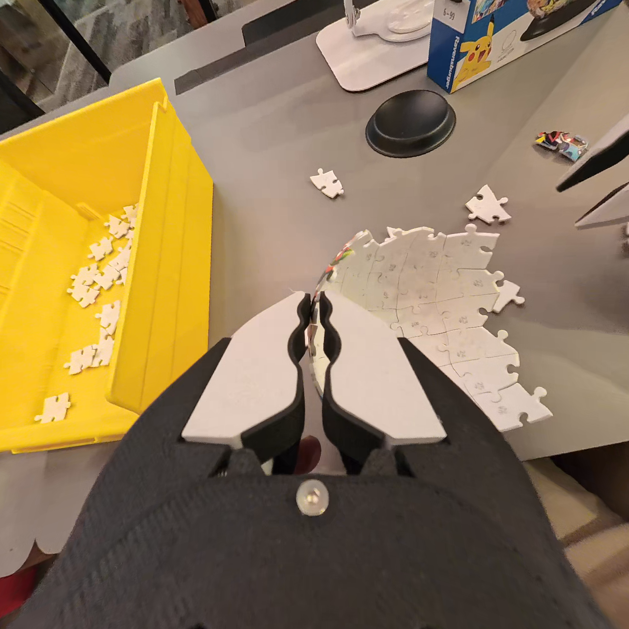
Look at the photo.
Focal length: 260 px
Input: Now determine: the spot at (278, 439) or the spot at (38, 49), which is farther from the camera?
Output: spot at (38, 49)
Input: Is the spot at (628, 132) further back in the scene than the spot at (107, 196)?
Output: no
Input: If you measured straight from the spot at (628, 132) to the spot at (96, 84) with a ruler, what would you get, in mm? Leave out the unit.
Output: 3271
